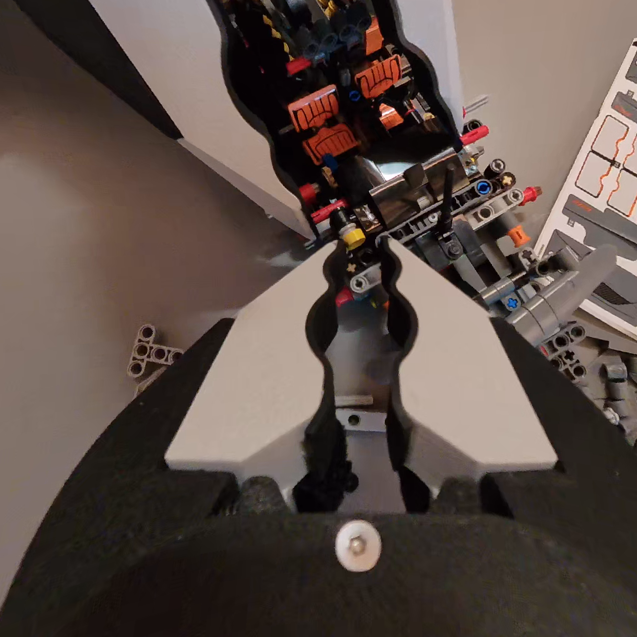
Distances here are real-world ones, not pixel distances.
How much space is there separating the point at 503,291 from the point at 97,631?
14.9 cm

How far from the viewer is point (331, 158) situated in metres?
0.16

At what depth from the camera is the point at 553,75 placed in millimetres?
185

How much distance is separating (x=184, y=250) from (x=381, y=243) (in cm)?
11.1

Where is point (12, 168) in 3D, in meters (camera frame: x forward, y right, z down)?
(0.205, -0.150, -0.078)

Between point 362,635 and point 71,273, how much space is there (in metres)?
0.20

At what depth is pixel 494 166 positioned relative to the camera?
15.4 cm

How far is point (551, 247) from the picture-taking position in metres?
0.18

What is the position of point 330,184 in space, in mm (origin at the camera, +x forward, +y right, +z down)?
(160, 6, -59)

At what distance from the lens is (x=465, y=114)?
0.18m

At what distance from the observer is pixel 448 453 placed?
0.07 m

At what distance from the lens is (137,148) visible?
0.20 m

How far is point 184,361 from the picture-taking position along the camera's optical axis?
0.09m

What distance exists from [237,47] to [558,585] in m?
0.20

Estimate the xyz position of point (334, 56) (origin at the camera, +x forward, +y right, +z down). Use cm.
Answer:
(14.7, 0.7, -10.8)

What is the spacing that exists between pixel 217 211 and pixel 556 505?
0.597 ft

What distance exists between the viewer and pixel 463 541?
5.1 centimetres
